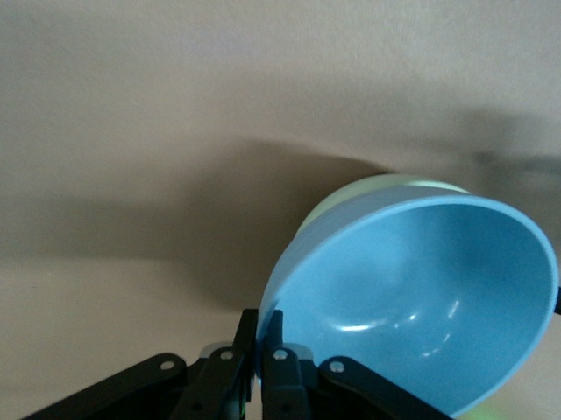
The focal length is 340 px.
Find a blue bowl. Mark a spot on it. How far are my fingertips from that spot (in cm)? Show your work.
Where the fingertips would meet: pixel (261, 342), depth ≈ 16.4 cm
Blue bowl: pixel (425, 283), depth ≈ 19.5 cm
Forward = object depth - fingertip depth = 19.5 - 16.4 = 3.1 cm
Right of the fingertips ≈ 9.2 cm
Down from the fingertips ≈ -2.2 cm
Straight-line distance = sqrt(forward^2 + right^2 + down^2) = sqrt(3.1^2 + 9.2^2 + (-2.2)^2) = 10.0 cm
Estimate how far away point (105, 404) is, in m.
0.091
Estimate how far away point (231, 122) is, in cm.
19.5
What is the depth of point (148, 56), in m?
0.172
